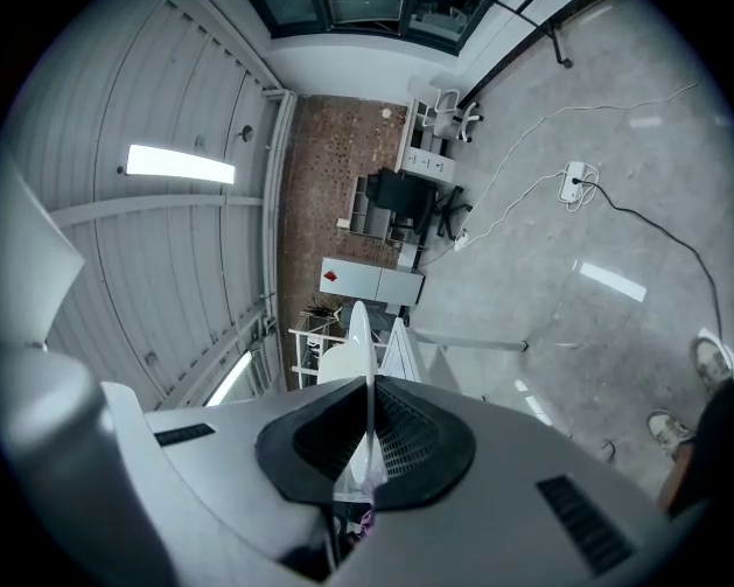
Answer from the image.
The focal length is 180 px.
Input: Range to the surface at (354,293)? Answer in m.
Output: 2.560 metres
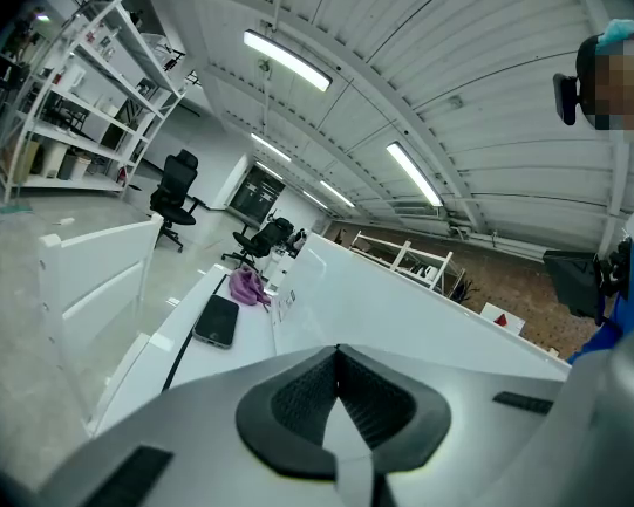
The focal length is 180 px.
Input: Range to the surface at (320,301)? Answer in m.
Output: 0.269 metres
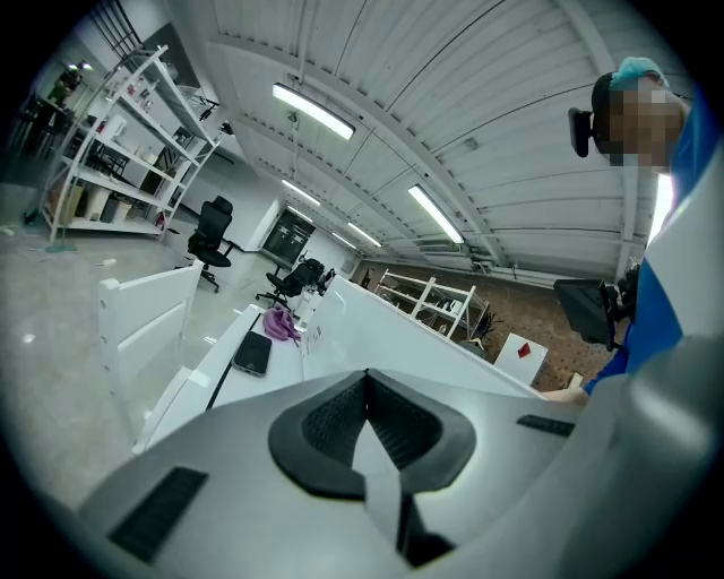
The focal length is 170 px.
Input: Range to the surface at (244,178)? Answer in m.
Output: 3.860 metres
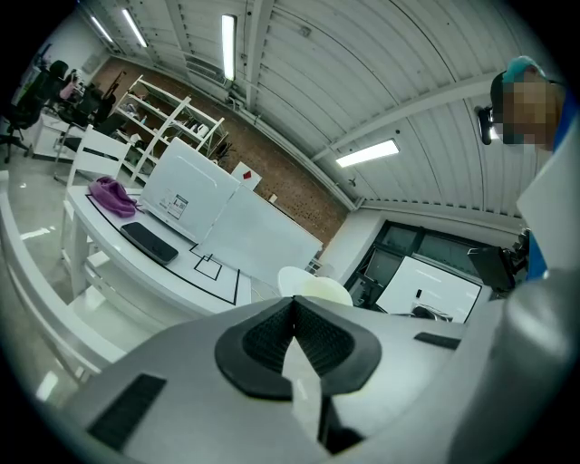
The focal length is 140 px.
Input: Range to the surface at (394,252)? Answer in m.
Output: 2.715 metres
